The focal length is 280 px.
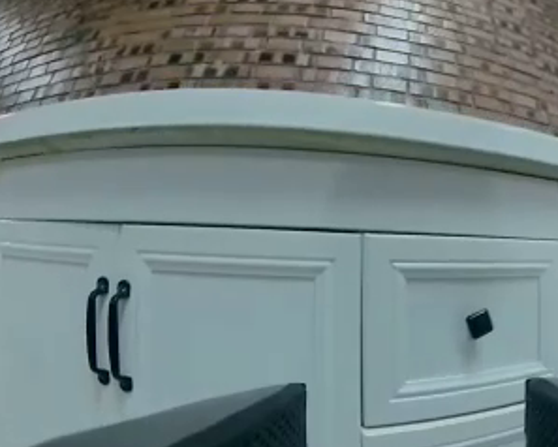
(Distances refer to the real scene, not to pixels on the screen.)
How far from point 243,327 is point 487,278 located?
0.285 meters

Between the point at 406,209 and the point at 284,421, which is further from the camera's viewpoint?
the point at 406,209

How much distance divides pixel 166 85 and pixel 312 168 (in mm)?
826

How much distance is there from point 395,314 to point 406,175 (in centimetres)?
16.2

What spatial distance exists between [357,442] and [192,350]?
0.678 ft

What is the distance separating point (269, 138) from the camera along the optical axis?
319 millimetres

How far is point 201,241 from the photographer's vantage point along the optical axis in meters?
0.332

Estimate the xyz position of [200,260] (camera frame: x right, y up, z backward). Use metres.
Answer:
(-0.086, -0.039, -0.328)

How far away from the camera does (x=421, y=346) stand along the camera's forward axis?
0.883ft

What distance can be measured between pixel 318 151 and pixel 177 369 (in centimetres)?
28.8

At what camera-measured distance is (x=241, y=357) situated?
30.3cm

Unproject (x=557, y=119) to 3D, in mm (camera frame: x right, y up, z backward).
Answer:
(966, 425, -665)

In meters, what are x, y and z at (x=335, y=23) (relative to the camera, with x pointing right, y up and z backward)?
(0.137, 0.687, -0.872)

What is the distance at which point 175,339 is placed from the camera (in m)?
0.319

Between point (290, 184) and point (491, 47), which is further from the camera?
point (491, 47)

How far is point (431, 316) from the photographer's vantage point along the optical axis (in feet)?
0.894

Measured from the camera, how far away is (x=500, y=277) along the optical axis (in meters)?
0.261

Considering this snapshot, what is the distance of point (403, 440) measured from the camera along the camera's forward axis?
251 mm

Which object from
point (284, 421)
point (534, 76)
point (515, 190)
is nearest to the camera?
point (284, 421)

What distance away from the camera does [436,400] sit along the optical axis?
251 mm

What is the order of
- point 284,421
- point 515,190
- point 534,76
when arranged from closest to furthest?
point 284,421
point 515,190
point 534,76

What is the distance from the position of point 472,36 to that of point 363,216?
40.42 inches

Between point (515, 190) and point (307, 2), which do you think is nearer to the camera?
point (515, 190)
